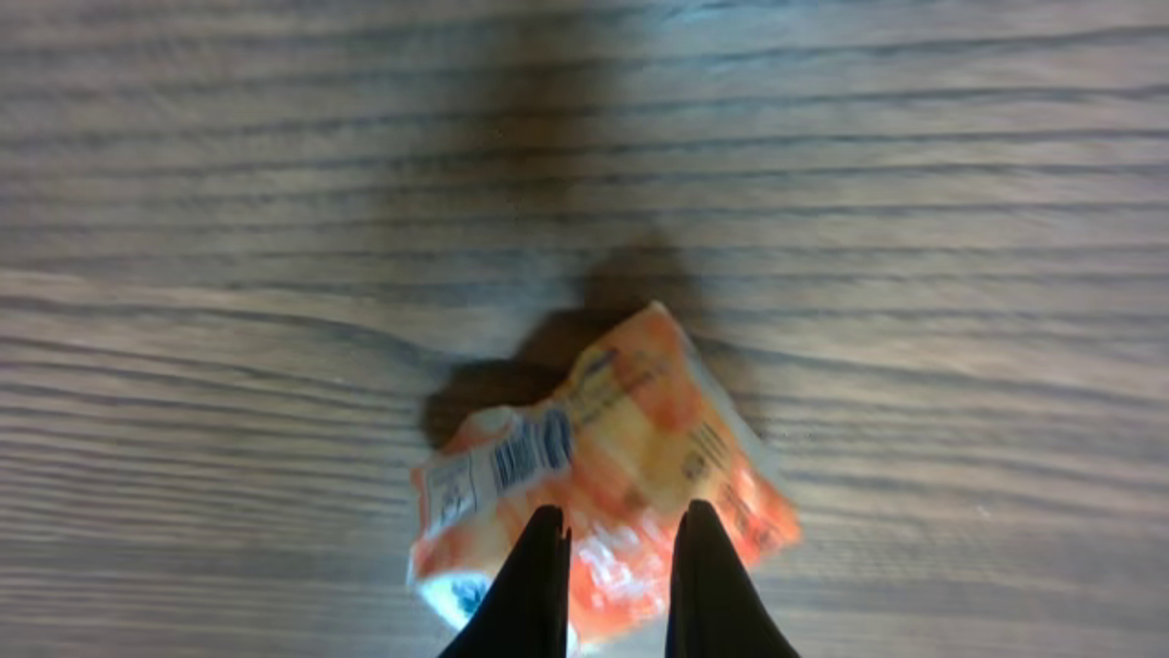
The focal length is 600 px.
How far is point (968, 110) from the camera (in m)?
0.112
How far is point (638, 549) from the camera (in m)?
0.105
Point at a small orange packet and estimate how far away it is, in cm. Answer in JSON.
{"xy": [634, 445], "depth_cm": 10.6}
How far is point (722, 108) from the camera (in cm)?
11.2
